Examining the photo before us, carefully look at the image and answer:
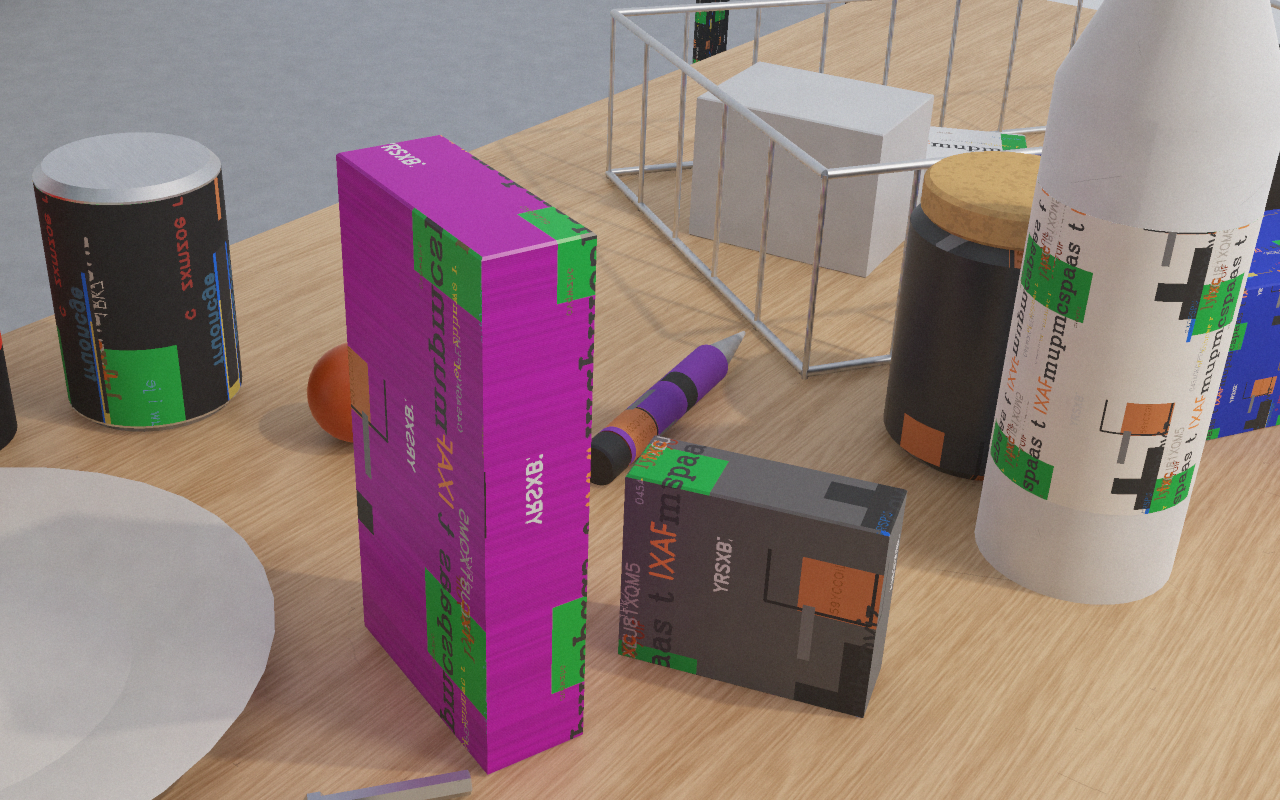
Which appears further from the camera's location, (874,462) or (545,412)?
(874,462)

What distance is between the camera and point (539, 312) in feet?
1.341

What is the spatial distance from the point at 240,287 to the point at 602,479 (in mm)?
259

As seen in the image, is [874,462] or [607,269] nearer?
[874,462]

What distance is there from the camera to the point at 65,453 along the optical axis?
63.2cm

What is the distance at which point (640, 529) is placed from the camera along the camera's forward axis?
0.503m

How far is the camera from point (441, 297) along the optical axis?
1.366 ft

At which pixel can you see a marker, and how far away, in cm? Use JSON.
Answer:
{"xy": [659, 408], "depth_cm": 65.1}

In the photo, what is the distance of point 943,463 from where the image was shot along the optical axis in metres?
0.637

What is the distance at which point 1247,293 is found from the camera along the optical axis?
643 mm

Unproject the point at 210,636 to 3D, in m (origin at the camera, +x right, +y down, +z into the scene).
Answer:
(-0.144, 0.079, 0.512)

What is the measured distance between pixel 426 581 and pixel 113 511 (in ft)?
0.531

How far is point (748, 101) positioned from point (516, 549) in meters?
0.436

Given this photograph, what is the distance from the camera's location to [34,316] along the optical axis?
278.2cm

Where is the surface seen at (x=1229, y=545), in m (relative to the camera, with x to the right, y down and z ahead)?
(0.235, 0.058, 0.606)

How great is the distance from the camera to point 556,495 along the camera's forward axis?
44.1cm

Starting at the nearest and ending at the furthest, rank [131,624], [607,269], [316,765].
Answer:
[316,765] < [131,624] < [607,269]

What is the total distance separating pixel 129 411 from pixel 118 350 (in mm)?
29
